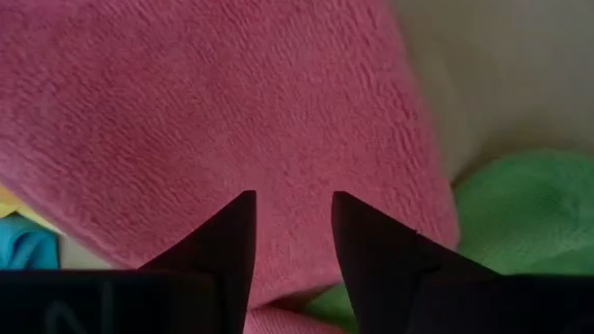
compared to the green towel located at (x=527, y=199), the cloth located at (x=7, y=243) is more to the left in this shot.
Relative to the pink towel located at (x=159, y=86), the cloth located at (x=7, y=243) in camera depth is farther.
With the green towel located at (x=527, y=199) as reference, camera depth of the cloth located at (x=7, y=243): farther.
from the camera's view, the pink towel located at (x=159, y=86) is, relative to the green towel located at (x=527, y=199), on the left.
the on-screen vertical direction for getting the cloth located at (x=7, y=243) to the pink towel located at (x=159, y=86) is up
